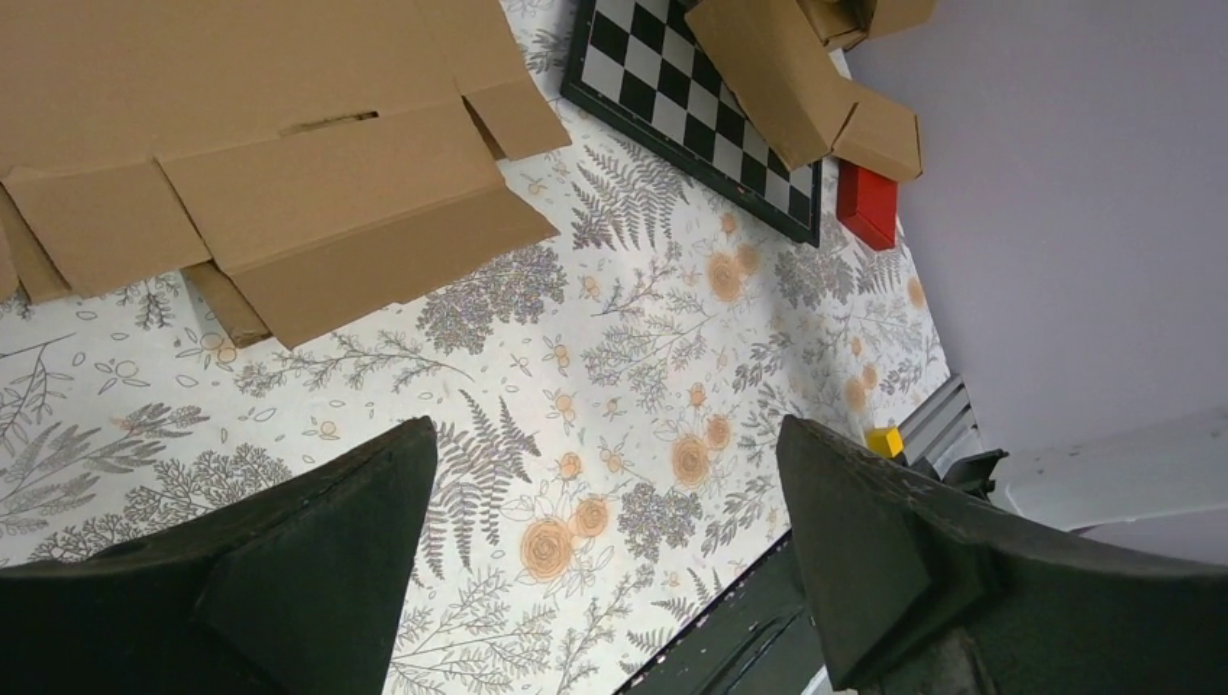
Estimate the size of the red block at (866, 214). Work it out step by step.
Actual size ~ 8.2 cm
Edges: (864, 244), (869, 172)
Size in the image = sqrt((869 - 864)**2 + (244 - 172)**2) = 72 px
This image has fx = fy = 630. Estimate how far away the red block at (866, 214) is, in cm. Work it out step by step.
Depth = focal length * actual size / size in the image = 630 * 8.2 / 72 = 71.8 cm
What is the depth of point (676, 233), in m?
0.537
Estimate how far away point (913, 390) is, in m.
0.748
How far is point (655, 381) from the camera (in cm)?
49.5
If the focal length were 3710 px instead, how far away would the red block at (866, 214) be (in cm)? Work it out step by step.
Depth = focal length * actual size / size in the image = 3710 * 8.2 / 72 = 422.5 cm
